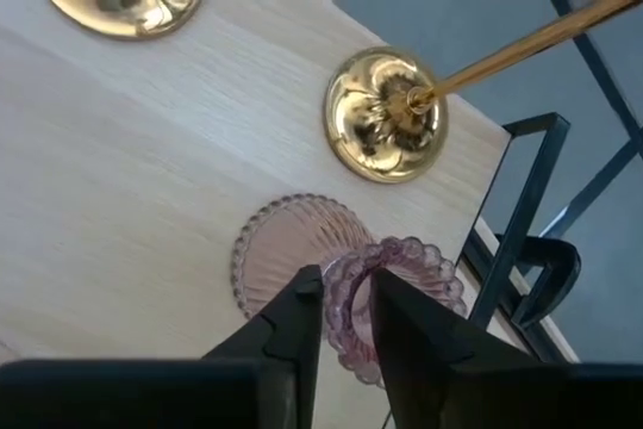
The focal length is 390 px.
What lateral and vertical jog brings the TCP onto the line toward the gold candlestick at (385, 95)? Use a full sentence.
Answer: Relative to where the gripper currently aims, the gold candlestick at (385, 95) lies 24 mm right and 44 mm up.
Would moving the gripper 200 mm in its pointing direction leave it still before the gold candlestick at (385, 95)?
Answer: No.
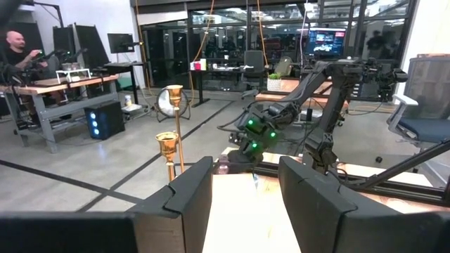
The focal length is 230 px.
Would moving the gripper 300 mm in its pointing direction leave it still before the gold candlestick at (166, 138)?
Answer: No.
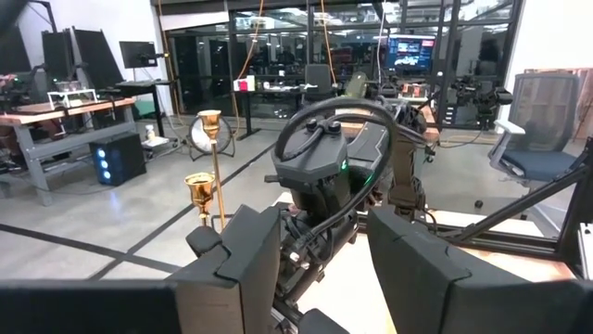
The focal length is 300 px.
Would moving the gripper 740 mm in its pointing direction leave it still before the gold candlestick at (208, 116)?
Answer: No.
